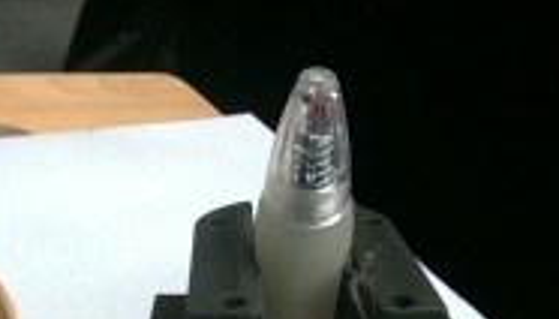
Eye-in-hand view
Prompt: Which sits further from the lens, point (323, 100) or point (181, 230)? Tell me briefly.
Response: That would be point (181, 230).

Prompt: What depth does the camera see point (106, 203) at? Roughly is fine. Tell me briefly.
Response: 402 millimeters.

Prompt: Which sits further from the lens, point (446, 218) or point (253, 55)? Tell me briefly.
Response: That's point (253, 55).

Prompt: Tell me how far into the scene point (515, 76) sits, measured from the camera. Roughly is fine. Tell me briefly.
Response: I'd estimate 1109 millimeters.

Prompt: Checking: how far is point (88, 142) from point (515, 76)? Roughly is fine. Tell me briefly.
Response: Around 843 millimeters.

Prompt: What's the z-distance of point (88, 142) from the camera? Roughly is fine. Tell me briefly.
Response: About 448 millimeters.

